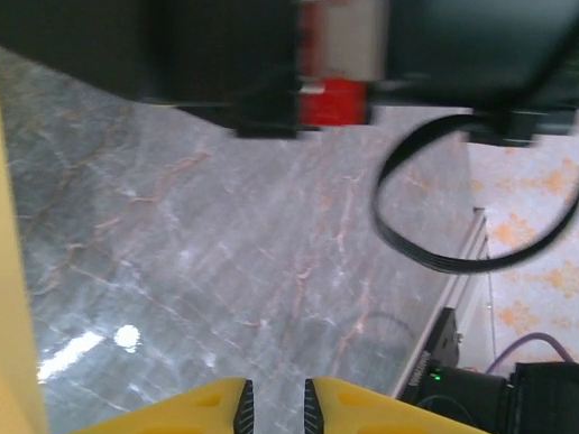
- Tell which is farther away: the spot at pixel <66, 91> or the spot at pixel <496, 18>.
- The spot at pixel <66, 91>, it's more distant.
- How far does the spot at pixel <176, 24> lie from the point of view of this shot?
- It's about 71 millimetres away.
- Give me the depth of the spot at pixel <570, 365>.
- It's roughly 321 millimetres from the lens.
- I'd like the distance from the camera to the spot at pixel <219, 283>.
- Its depth is about 175 millimetres.
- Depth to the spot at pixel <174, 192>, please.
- Close to 156 millimetres.
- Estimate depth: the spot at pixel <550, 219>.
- That's 578 millimetres.
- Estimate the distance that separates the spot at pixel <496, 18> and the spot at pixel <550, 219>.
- That's roughly 595 millimetres.
